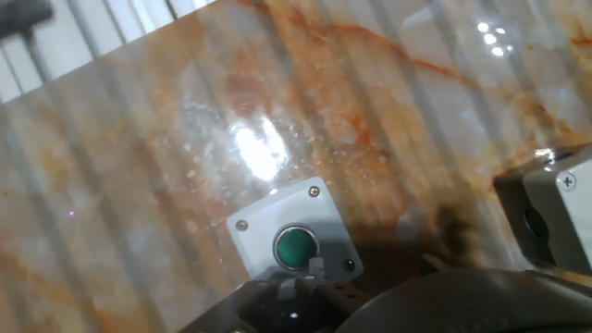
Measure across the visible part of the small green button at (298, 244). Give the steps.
Actual size ≈ 2.5 cm
Edges: (281, 262), (310, 234)
Size in the image = √((310 - 281)² + (262 - 234)²) = 40 px
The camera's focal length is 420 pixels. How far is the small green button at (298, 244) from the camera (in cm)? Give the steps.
Depth = focal length × actual size / size in the image = 420 × 2.5 / 40 = 26.2 cm
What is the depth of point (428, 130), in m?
0.35
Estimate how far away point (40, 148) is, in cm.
33.6
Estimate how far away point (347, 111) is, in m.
0.35
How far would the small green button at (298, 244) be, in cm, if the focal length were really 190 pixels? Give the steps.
Depth = focal length × actual size / size in the image = 190 × 2.5 / 40 = 11.9 cm
